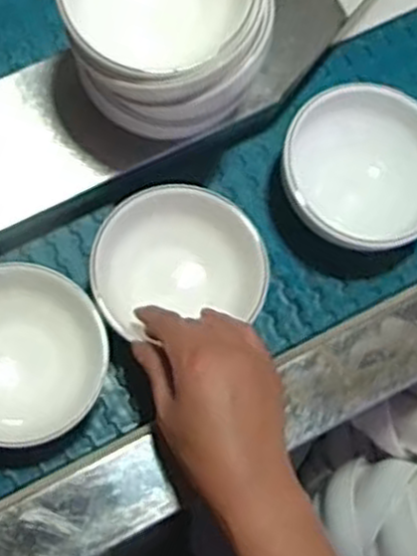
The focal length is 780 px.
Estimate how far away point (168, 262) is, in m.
0.500
